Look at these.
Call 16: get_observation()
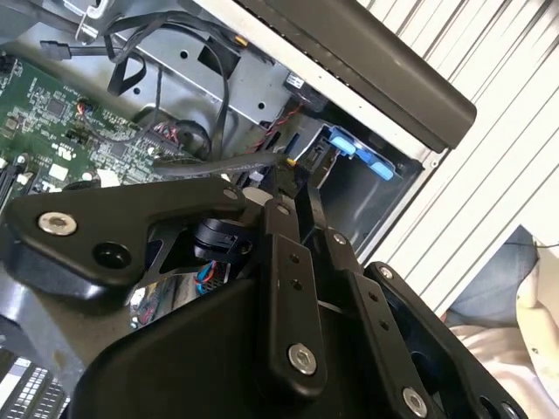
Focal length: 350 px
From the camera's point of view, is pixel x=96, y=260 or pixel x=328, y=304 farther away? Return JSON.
{"answer": "pixel x=328, y=304"}
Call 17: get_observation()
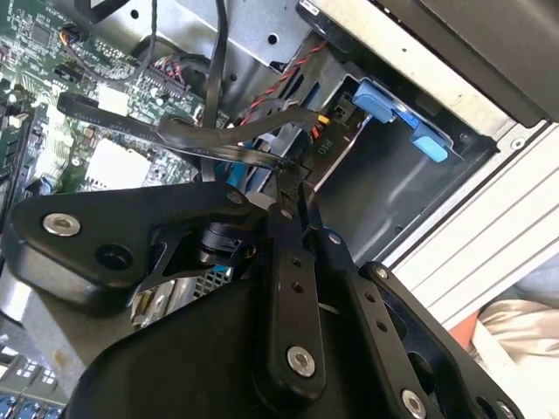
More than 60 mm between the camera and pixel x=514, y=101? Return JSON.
{"answer": true}
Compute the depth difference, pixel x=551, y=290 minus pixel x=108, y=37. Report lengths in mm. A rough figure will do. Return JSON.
{"answer_mm": 392}
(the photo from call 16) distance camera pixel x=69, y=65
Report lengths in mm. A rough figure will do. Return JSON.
{"answer_mm": 293}
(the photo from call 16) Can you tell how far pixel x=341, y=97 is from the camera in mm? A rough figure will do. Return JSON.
{"answer_mm": 185}
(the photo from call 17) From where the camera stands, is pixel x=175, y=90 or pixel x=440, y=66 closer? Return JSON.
{"answer": "pixel x=440, y=66"}
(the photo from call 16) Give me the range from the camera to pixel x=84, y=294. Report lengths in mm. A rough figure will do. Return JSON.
{"answer_mm": 63}
